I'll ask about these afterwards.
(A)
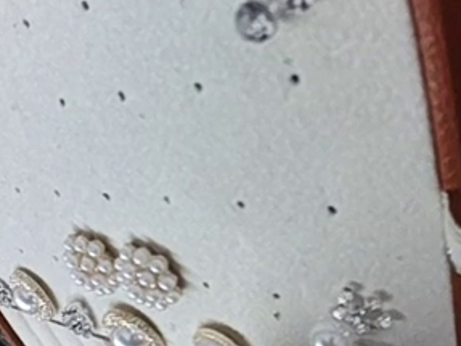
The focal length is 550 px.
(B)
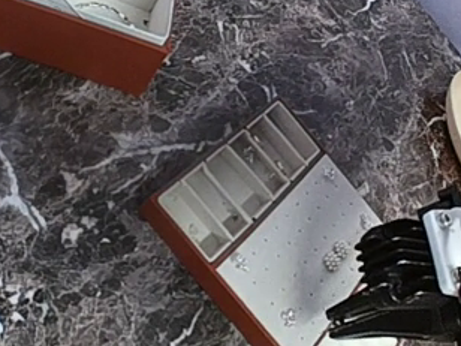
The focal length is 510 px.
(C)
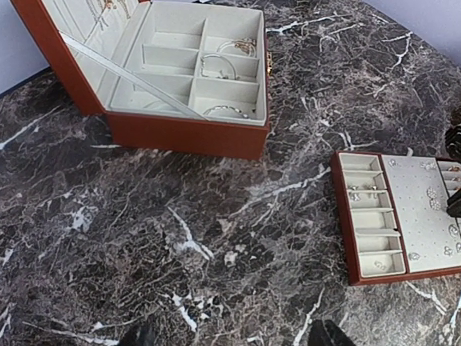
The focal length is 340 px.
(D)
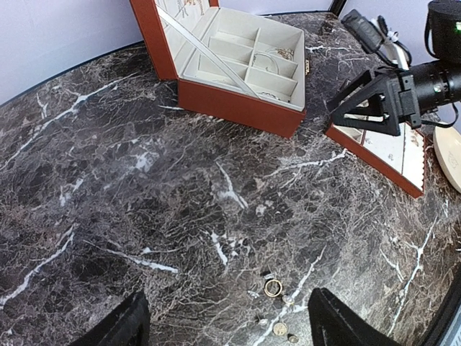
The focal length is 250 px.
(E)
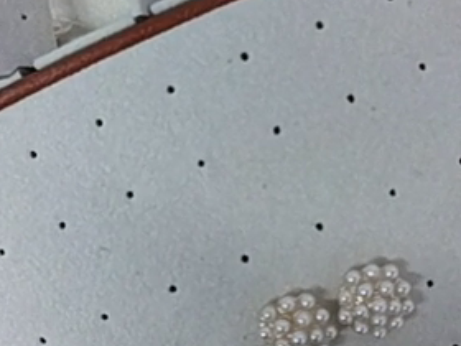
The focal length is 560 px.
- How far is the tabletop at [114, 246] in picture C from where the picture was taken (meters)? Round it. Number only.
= 0.32
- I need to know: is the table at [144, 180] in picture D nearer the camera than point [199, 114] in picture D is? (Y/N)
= Y
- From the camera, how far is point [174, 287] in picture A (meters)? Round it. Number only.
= 0.10
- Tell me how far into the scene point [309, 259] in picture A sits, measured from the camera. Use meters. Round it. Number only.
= 0.08
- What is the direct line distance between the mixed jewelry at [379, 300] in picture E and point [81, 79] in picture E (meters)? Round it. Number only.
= 0.07
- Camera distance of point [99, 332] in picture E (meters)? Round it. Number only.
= 0.10
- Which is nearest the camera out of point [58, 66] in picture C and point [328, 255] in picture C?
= point [58, 66] in picture C
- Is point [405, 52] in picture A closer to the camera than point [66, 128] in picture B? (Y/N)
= Y
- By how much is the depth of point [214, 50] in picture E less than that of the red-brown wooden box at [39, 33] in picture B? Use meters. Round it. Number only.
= 0.22
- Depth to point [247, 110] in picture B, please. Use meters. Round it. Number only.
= 0.43
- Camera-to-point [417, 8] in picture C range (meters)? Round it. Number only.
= 0.64
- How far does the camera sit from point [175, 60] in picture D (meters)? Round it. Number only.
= 0.28
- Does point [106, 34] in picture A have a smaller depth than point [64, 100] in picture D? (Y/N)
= Y
